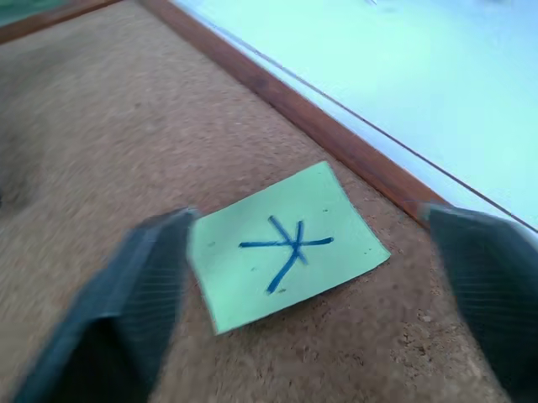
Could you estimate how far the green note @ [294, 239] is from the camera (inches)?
That's 5.3 in.
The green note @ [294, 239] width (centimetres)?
My estimate is 7.0 cm.
